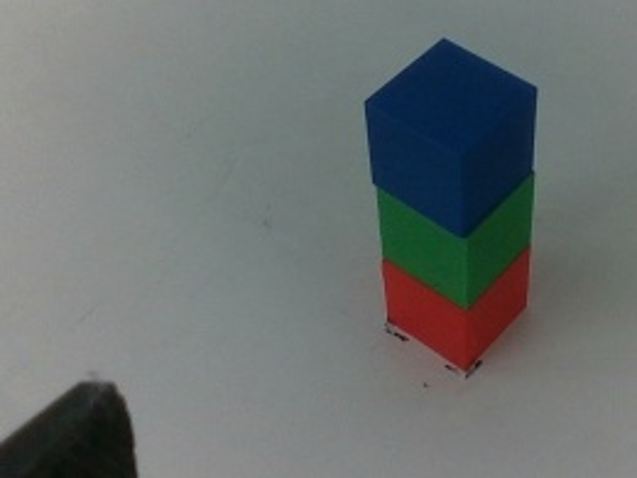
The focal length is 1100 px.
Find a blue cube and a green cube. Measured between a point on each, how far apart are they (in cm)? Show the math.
Blue cube: at (452, 113), depth ≈ 43.0 cm
Green cube: at (456, 263), depth ≈ 46.7 cm
Gap across the image ≈ 6.1 cm
Depth gap = 46.7 - 43.0 = 3.7 cm
Total distance = √(gap across the image² + depth gap²) = √(6.1² + 3.7²) = 7.1 cm
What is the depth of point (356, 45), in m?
0.683
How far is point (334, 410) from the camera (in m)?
0.507
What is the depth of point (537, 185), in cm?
60.2
